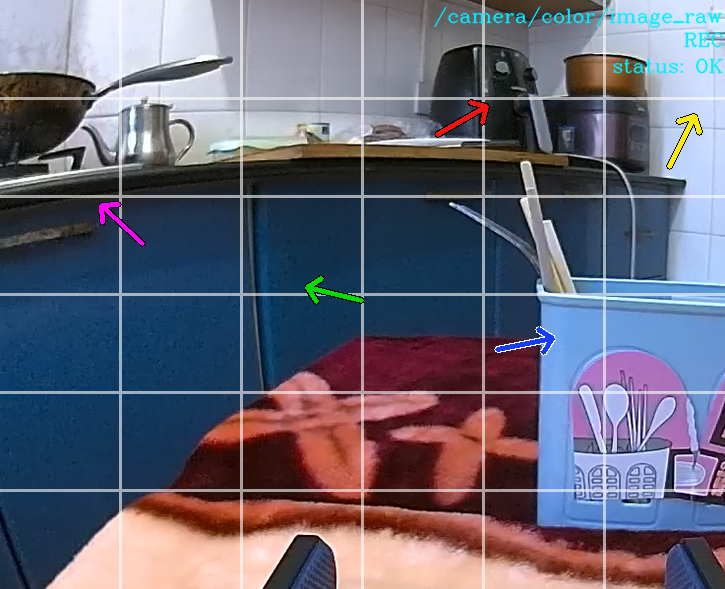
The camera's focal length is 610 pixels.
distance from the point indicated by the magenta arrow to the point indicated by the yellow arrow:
147 cm
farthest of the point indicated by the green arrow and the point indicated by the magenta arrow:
the point indicated by the green arrow
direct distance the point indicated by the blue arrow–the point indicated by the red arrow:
113 cm
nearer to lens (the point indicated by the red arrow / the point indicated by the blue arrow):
the point indicated by the blue arrow
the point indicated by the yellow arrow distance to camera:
143 cm
